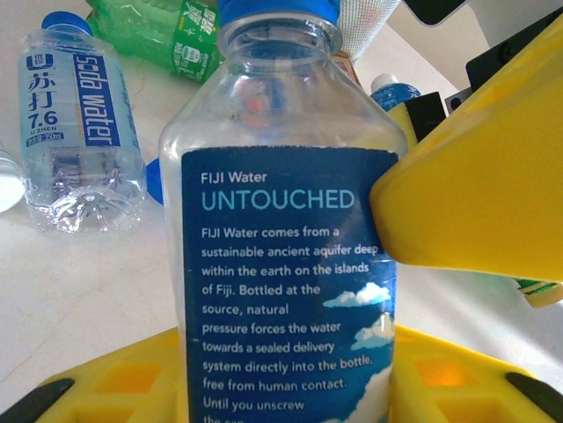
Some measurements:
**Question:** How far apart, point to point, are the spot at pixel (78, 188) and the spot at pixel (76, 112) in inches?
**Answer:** 1.7

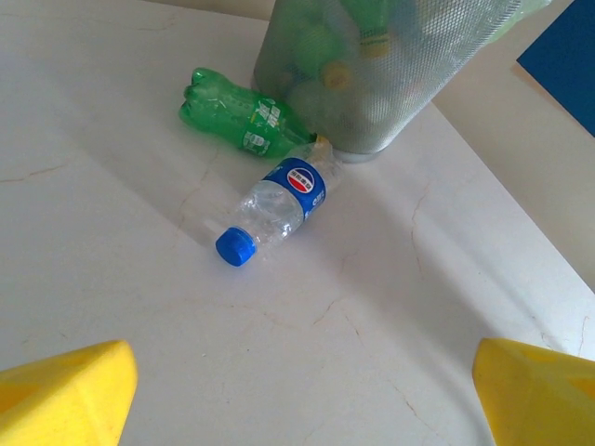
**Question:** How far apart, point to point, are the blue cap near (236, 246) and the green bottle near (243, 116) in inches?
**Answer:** 5.7

